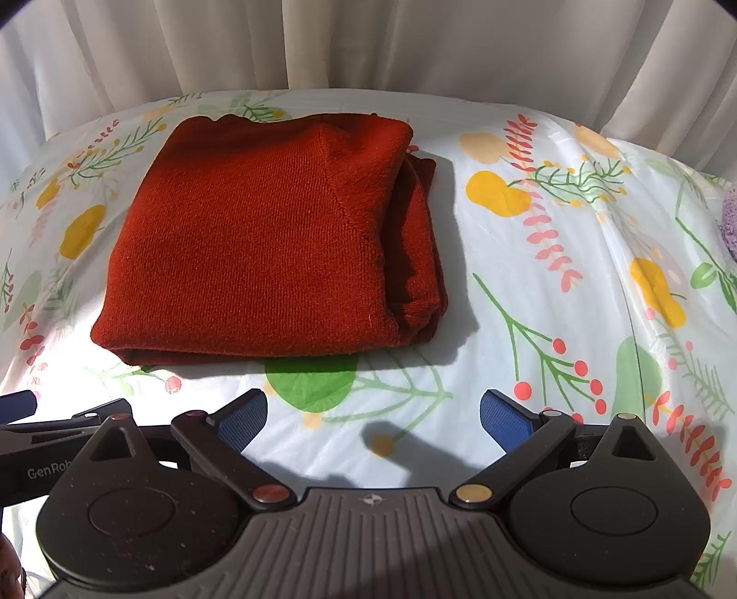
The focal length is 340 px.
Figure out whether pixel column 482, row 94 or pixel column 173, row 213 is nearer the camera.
pixel column 173, row 213
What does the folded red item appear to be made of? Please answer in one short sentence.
It appears to be made of knitted fabric.
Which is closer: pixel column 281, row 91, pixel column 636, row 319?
pixel column 636, row 319
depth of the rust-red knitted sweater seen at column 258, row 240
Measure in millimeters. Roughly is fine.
around 200 mm
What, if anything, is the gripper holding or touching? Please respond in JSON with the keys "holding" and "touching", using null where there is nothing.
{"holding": null, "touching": null}
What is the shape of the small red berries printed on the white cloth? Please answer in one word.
Round
